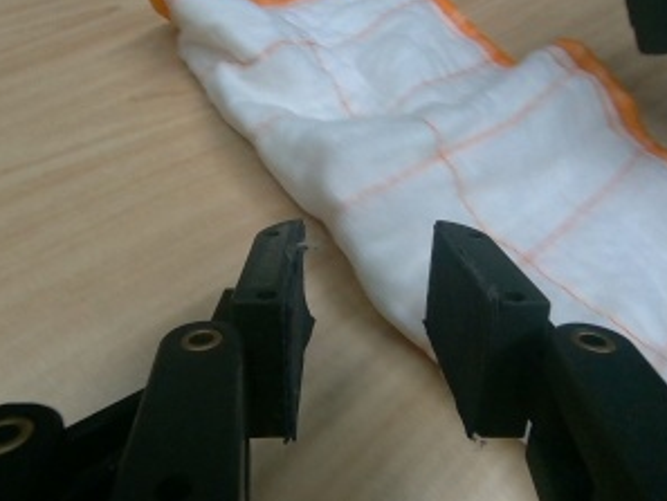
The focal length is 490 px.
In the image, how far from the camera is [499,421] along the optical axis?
81 millimetres

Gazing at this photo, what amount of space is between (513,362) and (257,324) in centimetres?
4.1

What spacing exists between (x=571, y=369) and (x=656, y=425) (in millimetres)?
12

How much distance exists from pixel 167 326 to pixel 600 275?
0.139 m

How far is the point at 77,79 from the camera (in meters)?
0.181

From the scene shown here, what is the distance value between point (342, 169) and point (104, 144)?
86 mm

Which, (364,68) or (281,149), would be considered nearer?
(281,149)

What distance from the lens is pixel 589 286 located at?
0.160 metres

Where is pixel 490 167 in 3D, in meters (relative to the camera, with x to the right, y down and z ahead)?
(0.054, -0.029, 0.169)

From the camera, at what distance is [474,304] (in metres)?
0.082

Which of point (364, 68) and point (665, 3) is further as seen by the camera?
point (364, 68)

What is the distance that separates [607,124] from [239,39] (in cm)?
14.9

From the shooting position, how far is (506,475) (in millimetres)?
125

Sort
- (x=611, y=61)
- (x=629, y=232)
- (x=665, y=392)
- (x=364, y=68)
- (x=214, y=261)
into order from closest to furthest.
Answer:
1. (x=665, y=392)
2. (x=214, y=261)
3. (x=629, y=232)
4. (x=364, y=68)
5. (x=611, y=61)

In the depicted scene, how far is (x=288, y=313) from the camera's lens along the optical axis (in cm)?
7.5

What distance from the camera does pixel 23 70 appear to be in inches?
7.11

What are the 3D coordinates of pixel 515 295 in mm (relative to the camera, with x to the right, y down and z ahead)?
(29, 7, 78)

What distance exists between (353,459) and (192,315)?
5.8 centimetres

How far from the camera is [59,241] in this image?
0.144 m

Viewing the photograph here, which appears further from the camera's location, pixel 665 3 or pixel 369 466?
pixel 665 3

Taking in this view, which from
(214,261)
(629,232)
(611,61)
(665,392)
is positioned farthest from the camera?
(611,61)

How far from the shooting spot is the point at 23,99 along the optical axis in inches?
6.80

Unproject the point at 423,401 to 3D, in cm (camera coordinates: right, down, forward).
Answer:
(2.4, 4.1, 13.3)
